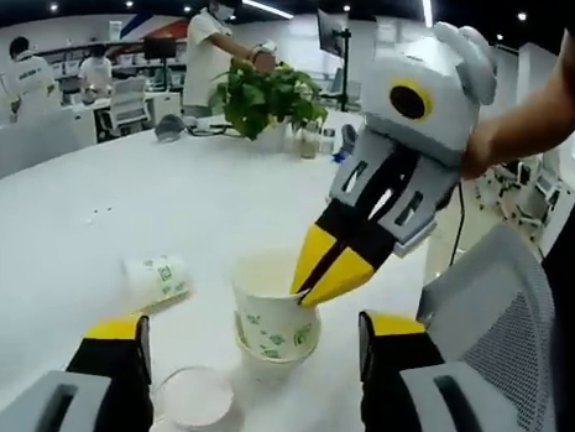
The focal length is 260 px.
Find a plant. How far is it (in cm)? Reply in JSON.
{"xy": [259, 100], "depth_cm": 73.6}
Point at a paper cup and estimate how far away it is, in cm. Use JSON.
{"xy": [280, 327], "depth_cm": 16.1}
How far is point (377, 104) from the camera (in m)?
0.145
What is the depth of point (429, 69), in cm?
10.1
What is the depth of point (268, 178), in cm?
69.3
